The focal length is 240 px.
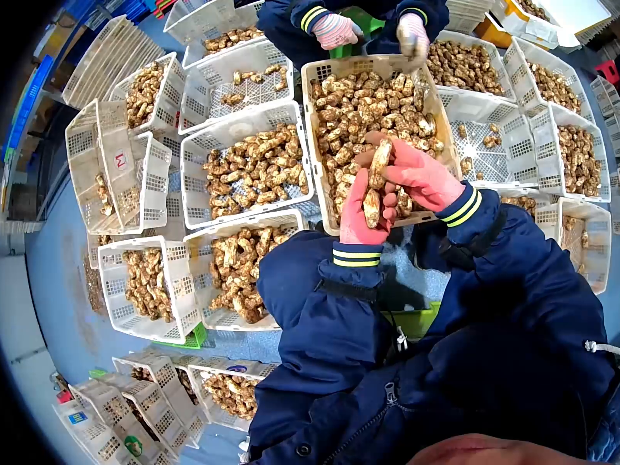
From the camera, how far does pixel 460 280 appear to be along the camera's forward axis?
0.417 m

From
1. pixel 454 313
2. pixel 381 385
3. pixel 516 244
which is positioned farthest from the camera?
pixel 454 313

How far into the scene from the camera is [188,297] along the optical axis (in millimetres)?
721

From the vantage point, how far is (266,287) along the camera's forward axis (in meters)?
0.389

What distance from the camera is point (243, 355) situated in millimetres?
908

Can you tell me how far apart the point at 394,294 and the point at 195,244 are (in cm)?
88.3

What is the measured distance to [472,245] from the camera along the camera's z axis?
298mm

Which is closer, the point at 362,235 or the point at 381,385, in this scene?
the point at 381,385

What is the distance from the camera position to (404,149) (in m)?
0.303

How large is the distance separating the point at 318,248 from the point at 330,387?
22.1 centimetres

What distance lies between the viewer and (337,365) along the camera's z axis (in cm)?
29.4

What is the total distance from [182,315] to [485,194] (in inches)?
32.63

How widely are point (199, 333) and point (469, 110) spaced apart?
4.681 ft

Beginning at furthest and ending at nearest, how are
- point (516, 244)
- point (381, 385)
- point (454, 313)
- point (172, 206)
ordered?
point (172, 206) > point (454, 313) > point (516, 244) > point (381, 385)

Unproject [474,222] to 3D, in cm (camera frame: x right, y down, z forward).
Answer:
(22.4, -1.4, 27.1)

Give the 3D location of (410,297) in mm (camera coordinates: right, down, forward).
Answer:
(472, 314, 1038)

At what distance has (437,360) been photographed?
0.208 metres

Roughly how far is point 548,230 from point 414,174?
27.29 inches

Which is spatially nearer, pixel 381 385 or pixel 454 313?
pixel 381 385

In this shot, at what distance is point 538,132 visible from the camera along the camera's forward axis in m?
0.489

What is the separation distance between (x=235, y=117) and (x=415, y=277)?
876mm

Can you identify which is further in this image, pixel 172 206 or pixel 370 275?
pixel 172 206

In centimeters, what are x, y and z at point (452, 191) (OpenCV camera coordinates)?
(19.1, -5.6, 27.8)
